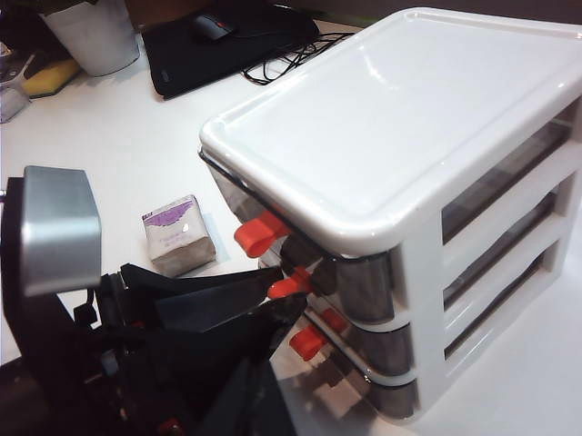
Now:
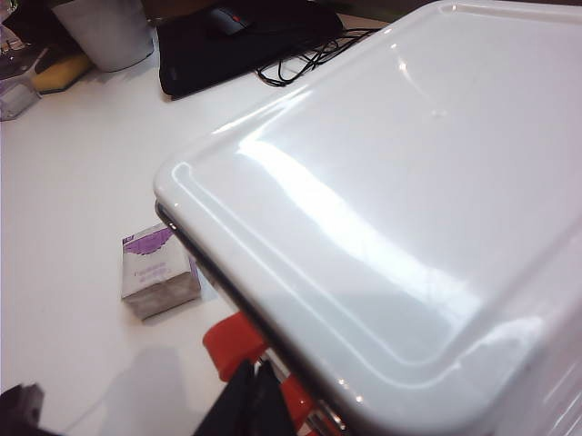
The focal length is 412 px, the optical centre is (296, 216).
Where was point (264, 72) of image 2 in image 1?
[250, 72]
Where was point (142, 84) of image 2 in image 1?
[134, 85]
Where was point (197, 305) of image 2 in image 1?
[214, 266]
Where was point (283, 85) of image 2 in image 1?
[268, 83]
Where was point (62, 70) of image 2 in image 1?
[51, 75]
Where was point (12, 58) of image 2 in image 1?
[0, 64]
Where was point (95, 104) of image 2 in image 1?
[89, 106]
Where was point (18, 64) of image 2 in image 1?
[6, 70]
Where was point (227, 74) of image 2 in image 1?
[216, 75]
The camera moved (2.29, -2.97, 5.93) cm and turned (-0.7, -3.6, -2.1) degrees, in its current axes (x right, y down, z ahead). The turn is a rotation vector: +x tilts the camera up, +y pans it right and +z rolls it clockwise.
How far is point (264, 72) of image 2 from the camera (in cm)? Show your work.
Match in image 1: (250, 72)
Lens distortion: small
Without the rotation = (250, 72) rotated by (0.7, 3.6, 2.1) degrees = (281, 66)
Shift in x = 281 - 264 = 17 px
Pixels from centre = 281 - 296 = -15 px
Depth = (focal length × move right - pixels from centre × move ahead) / shift = (412 × 2.29 - (-15) × 5.93) / 17 = (943.48 - (-88.95)) / 17 = 1032.43 / 17 = 60.7 cm
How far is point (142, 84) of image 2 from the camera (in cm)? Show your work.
Match in image 1: (134, 85)
Lens distortion: small
Without the rotation = (134, 85) rotated by (0.7, 3.6, 2.1) degrees = (167, 77)
Shift in x = 167 - 142 = 25 px
Pixels from centre = 167 - 296 = -129 px
Depth = (focal length × move right - pixels from centre × move ahead) / shift = (412 × 2.29 - (-129) × 5.93) / 25 = (943.48 - (-764.97)) / 25 = 1708.45 / 25 = 68.3 cm
